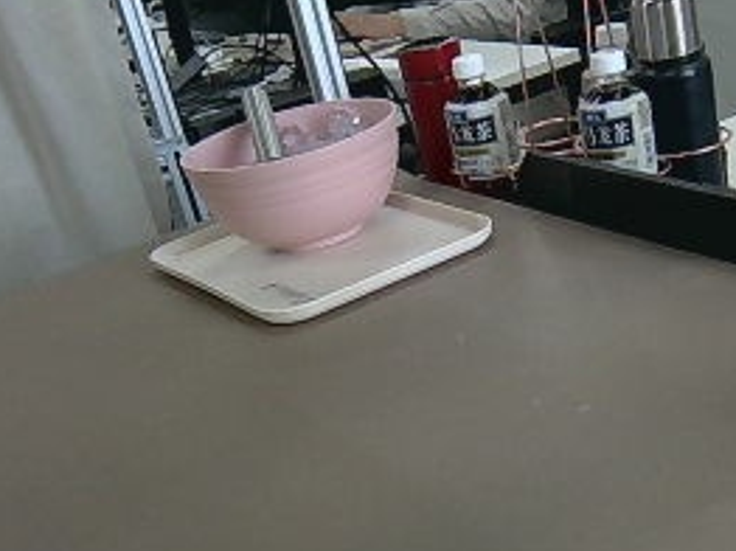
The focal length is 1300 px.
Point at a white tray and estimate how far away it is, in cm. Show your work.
Pixel: (414, 234)
Opposite edges: (194, 283), (487, 232)
Size in pixels = √((487 − 194)² + (283 − 232)²) = 297 px
Physical size ≈ 26.2 cm
Depth = focal length × physical size / size in pixels = 1300 × 26.2 / 297 = 114.7 cm
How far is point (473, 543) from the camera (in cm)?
67.4
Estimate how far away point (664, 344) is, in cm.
84.0
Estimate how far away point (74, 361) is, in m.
1.04
